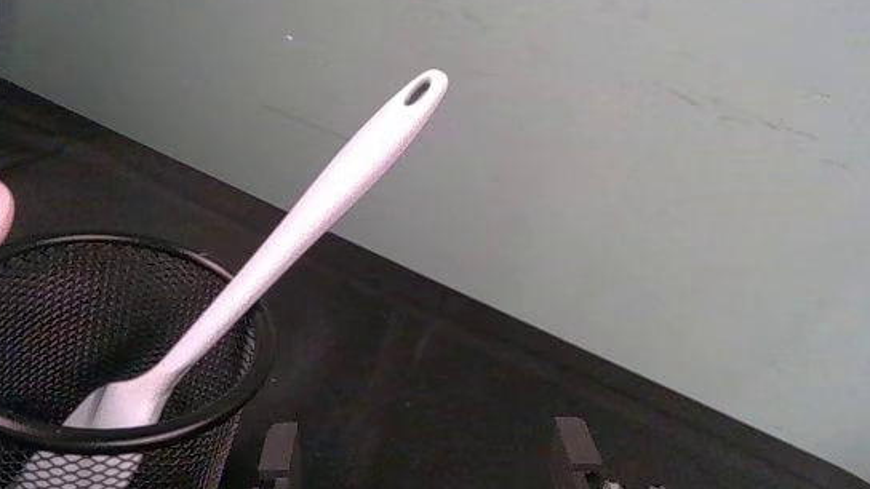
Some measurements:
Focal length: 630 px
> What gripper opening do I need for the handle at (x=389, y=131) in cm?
1.2
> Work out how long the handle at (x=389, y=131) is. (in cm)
13.1
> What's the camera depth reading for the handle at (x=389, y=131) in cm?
19.2
